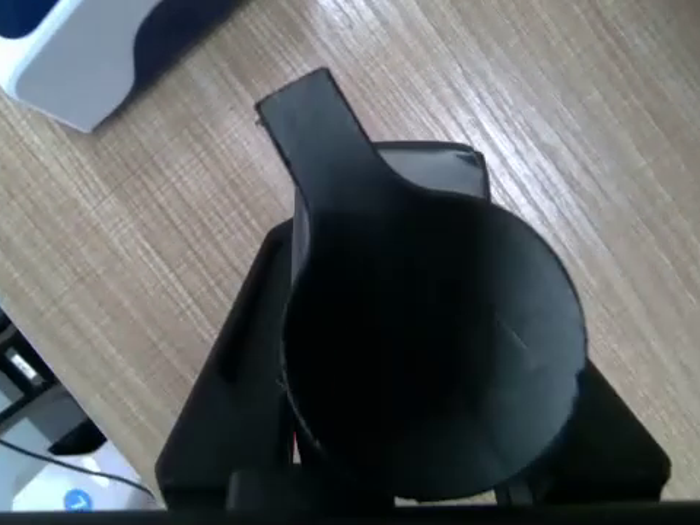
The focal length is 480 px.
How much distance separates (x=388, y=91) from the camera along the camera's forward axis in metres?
0.175

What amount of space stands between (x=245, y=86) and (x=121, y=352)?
0.114 m

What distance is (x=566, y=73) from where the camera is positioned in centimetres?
17.3

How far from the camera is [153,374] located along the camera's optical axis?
0.187m

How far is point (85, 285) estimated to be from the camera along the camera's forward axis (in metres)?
0.184

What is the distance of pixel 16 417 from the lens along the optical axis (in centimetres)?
68.0

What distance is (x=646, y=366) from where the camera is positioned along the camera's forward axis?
18.1 centimetres

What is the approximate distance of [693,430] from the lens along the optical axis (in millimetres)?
183

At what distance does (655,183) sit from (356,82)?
0.374 feet

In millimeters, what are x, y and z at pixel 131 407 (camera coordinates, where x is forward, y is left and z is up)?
(188, 88, -58)

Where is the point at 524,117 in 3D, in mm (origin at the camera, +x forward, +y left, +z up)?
(175, -63, 52)

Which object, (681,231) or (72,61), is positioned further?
(681,231)

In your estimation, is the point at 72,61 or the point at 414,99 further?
the point at 414,99

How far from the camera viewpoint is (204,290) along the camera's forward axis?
0.602 feet

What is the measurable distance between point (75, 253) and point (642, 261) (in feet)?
0.705

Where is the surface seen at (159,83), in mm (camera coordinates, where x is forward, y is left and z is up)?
(176, 72, 67)

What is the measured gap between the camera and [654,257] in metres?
0.178

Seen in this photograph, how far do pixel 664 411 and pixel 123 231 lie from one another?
0.217 meters

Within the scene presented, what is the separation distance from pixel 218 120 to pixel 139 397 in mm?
113

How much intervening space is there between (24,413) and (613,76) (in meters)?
0.835

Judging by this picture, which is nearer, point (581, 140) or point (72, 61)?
point (72, 61)
